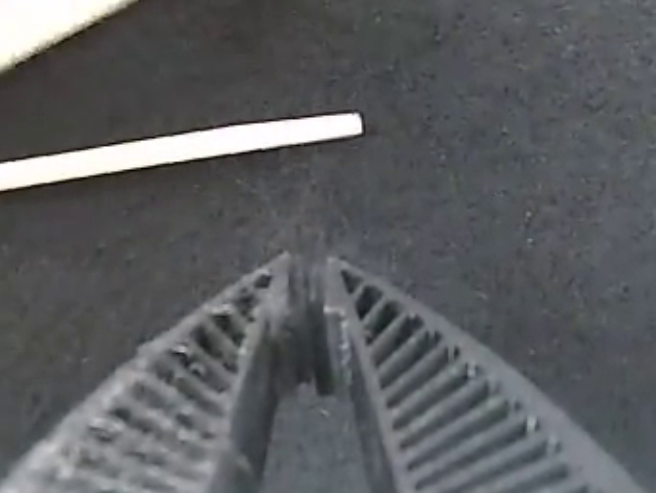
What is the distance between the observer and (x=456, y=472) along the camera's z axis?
0.096m

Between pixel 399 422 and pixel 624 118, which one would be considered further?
pixel 624 118

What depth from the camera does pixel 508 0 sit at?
212 mm

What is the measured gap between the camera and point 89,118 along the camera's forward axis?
202mm

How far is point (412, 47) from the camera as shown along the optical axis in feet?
0.679

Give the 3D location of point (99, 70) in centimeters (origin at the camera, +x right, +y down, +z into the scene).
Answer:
(-5.3, -4.1, 20.7)

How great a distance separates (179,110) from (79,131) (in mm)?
22

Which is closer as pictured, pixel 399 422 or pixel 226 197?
pixel 399 422

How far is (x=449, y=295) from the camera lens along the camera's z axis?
7.17 inches

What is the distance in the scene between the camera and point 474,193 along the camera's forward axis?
191 mm

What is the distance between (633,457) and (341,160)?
0.286ft

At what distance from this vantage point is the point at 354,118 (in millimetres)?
200

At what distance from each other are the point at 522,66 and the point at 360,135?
0.143 feet

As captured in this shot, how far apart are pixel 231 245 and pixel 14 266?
44 millimetres

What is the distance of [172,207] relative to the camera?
19.3cm

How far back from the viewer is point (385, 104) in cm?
20.1

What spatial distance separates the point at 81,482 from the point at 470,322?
0.100 metres

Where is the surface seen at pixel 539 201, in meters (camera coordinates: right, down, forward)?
(0.047, -0.010, 0.190)

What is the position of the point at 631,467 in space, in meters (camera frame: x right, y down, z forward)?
(0.059, 0.043, 0.167)

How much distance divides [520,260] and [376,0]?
0.077 m

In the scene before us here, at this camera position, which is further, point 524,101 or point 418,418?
point 524,101
